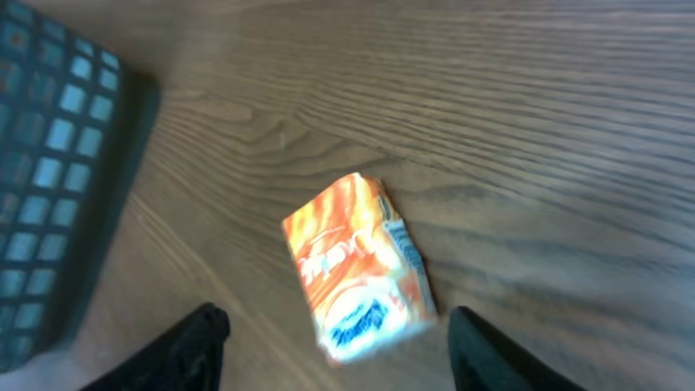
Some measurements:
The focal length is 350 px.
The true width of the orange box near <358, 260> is 2 in.
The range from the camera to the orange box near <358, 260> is 6 in.
